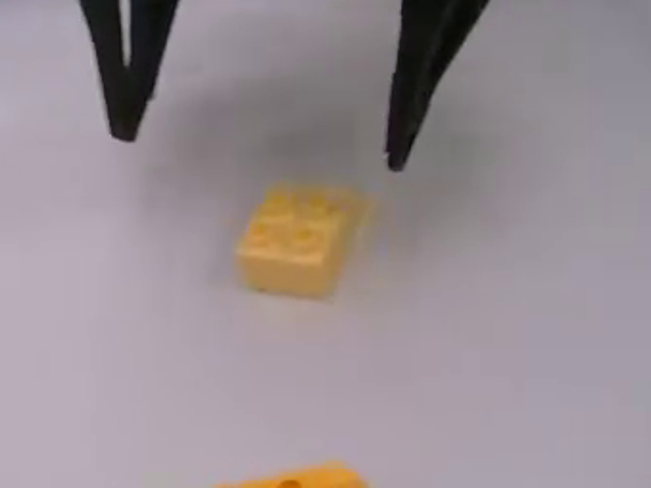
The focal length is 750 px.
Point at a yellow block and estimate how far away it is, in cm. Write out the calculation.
Pixel: (300, 233)
Edges: (275, 291), (321, 189)
Span in the image = √((321 − 275)² + (291 − 189)²) = 112 px
Actual span ≈ 3.9 cm
Distance from the camera = focal length × actual span / span in the image = 750 × 3.9 / 112 = 26.1 cm
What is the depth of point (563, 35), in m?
0.330
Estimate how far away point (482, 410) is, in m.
0.217
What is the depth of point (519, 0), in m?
0.356
